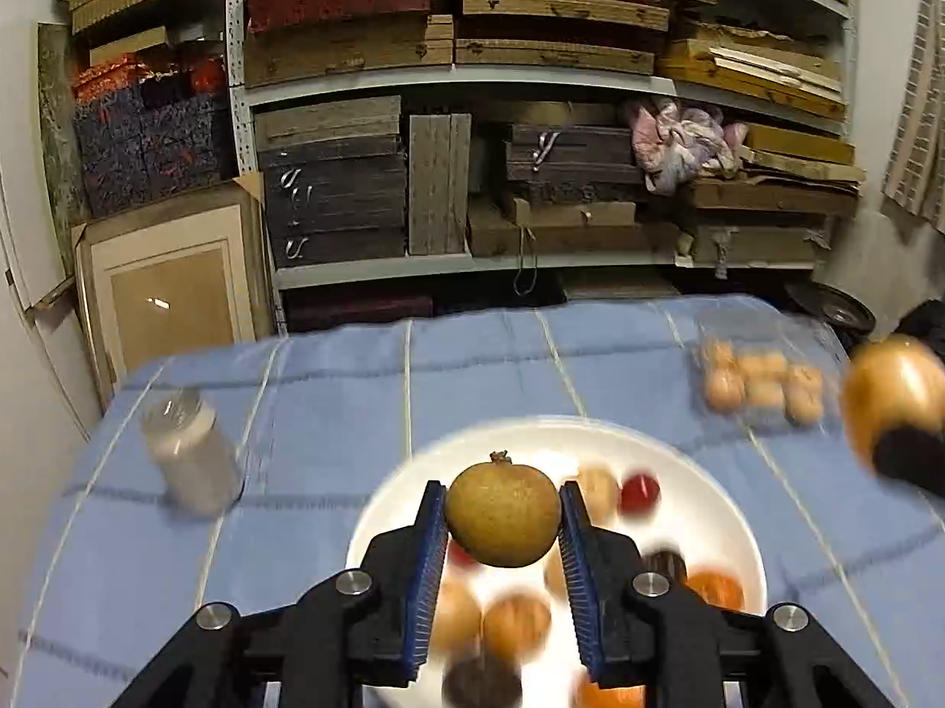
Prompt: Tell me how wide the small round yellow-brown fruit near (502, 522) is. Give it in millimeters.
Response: Around 29 millimeters across.

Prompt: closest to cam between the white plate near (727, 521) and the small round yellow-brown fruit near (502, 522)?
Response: It's the small round yellow-brown fruit.

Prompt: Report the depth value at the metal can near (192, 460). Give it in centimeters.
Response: The depth is 27.7 centimeters.

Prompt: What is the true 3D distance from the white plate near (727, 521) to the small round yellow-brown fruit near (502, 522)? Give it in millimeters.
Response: Roughly 245 millimeters in a straight line.

